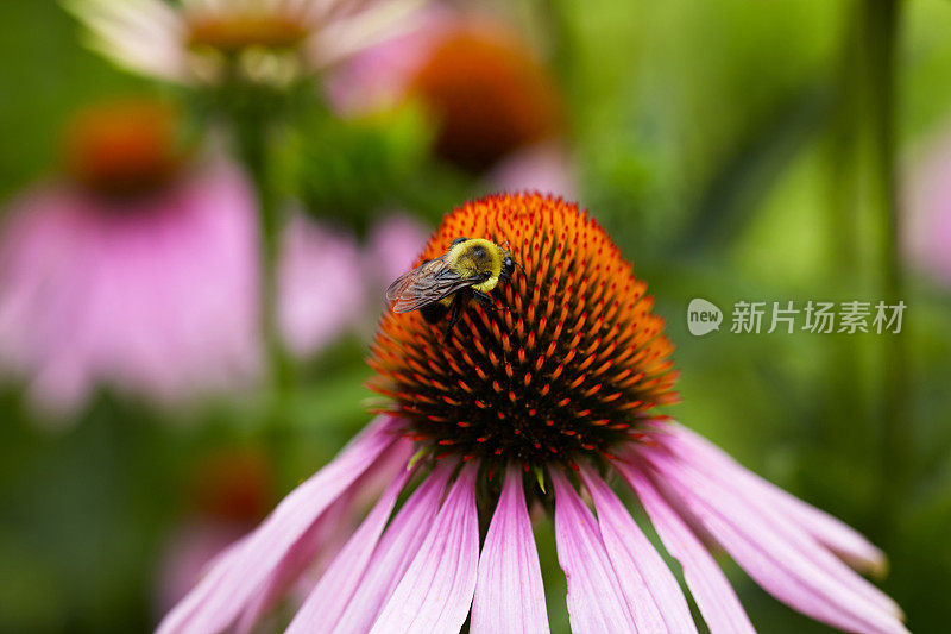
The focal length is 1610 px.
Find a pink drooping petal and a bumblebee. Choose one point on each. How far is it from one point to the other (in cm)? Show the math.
Pink drooping petal: at (773, 497), depth ~ 17.9 cm
Bumblebee: at (453, 281), depth ~ 17.3 cm
Difference across the image ~ 4.3 cm
Depth difference = 17.9 - 17.3 = 0.6 cm
Straight-line distance = sqrt(difference across the image**2 + depth difference**2) = sqrt(4.3**2 + 0.6**2) = 4.3 cm
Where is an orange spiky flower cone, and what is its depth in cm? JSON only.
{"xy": [531, 344], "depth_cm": 17.6}
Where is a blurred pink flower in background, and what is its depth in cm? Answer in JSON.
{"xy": [468, 98], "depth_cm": 34.7}
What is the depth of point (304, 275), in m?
0.293
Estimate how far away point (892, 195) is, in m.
0.198
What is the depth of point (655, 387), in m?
0.185
